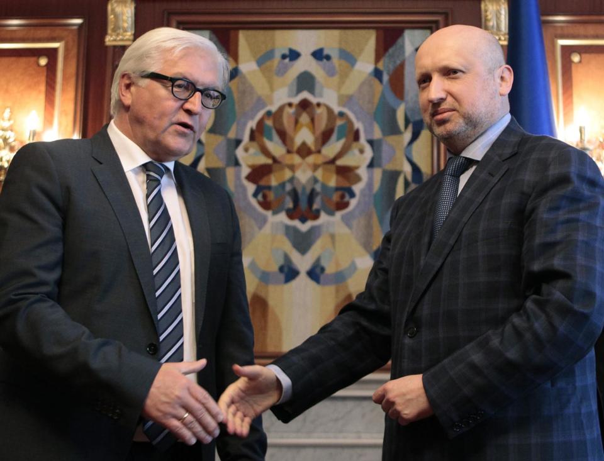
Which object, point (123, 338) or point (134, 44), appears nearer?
point (123, 338)

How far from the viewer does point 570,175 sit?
5.54 feet

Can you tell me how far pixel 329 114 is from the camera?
3.76m

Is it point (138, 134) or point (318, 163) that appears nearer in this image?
point (138, 134)

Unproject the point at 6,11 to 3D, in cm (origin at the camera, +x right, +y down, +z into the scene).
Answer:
(-157, -116, 392)

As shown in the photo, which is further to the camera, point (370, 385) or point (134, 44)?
point (370, 385)

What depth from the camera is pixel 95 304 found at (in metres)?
1.76

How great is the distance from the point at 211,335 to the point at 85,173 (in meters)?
0.54

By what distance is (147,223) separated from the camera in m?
1.92

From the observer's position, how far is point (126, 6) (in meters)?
3.82

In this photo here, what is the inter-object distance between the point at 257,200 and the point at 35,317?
6.91 feet

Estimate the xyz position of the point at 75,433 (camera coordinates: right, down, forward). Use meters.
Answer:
(-0.52, 0.47, 1.70)

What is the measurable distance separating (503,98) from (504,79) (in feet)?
0.20

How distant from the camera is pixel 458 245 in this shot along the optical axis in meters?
1.80

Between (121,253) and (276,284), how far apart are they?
1.87 meters

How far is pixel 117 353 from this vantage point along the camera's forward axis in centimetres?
166

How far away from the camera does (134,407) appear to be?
1.63 metres

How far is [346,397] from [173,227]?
184 cm

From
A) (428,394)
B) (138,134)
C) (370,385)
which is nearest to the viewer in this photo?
(428,394)

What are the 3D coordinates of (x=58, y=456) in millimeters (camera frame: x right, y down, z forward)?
(-556, 517, 1687)

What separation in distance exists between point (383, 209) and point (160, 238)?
1934 millimetres

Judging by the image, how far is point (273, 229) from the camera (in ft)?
12.1

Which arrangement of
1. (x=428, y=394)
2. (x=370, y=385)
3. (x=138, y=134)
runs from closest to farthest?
(x=428, y=394)
(x=138, y=134)
(x=370, y=385)
